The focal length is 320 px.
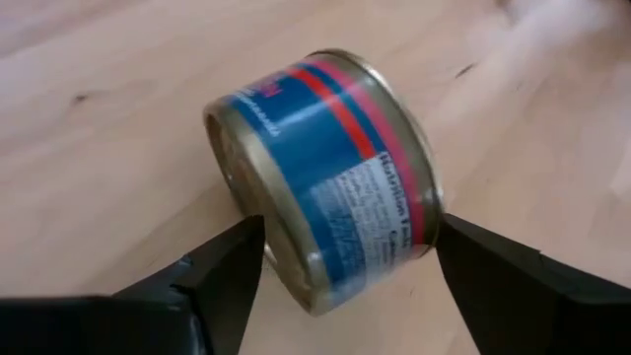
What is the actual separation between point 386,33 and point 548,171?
15.8 cm

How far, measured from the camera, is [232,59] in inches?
6.64

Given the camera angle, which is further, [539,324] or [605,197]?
[605,197]

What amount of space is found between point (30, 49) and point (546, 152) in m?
0.319

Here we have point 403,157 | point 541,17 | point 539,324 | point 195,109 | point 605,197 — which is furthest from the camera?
point 541,17

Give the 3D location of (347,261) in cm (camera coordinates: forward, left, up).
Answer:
(8.3, -0.8, -2.2)

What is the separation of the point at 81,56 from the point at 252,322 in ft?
0.459

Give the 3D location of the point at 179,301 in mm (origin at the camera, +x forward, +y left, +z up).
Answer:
(60, 25, -23)

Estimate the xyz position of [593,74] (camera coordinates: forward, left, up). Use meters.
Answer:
(0.303, -0.265, 0.098)

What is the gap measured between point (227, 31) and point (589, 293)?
0.591 ft

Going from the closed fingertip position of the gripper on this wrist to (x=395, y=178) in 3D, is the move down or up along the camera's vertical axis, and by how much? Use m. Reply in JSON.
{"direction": "up", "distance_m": 0.018}

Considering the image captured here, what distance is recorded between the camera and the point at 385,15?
0.221 metres

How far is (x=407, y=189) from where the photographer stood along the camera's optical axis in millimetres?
87

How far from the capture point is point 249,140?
79 mm

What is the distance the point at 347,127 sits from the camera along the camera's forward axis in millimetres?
83

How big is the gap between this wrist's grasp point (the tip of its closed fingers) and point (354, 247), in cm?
2.6

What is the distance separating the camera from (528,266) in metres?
0.069

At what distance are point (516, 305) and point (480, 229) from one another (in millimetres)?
28

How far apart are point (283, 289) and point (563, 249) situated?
0.200m

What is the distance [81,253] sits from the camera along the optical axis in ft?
0.403

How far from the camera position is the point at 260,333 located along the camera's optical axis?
0.451 feet

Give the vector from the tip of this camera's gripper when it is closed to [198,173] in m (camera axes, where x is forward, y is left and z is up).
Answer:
(0.038, 0.064, 0.020)

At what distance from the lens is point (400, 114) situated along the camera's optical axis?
0.088 metres

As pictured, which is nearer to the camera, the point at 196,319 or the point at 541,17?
the point at 196,319

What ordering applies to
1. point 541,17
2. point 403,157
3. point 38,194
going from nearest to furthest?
point 403,157
point 38,194
point 541,17

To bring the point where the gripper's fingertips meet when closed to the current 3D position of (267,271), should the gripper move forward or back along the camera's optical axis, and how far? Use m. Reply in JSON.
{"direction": "forward", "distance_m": 0.037}

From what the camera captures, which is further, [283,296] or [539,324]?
[283,296]
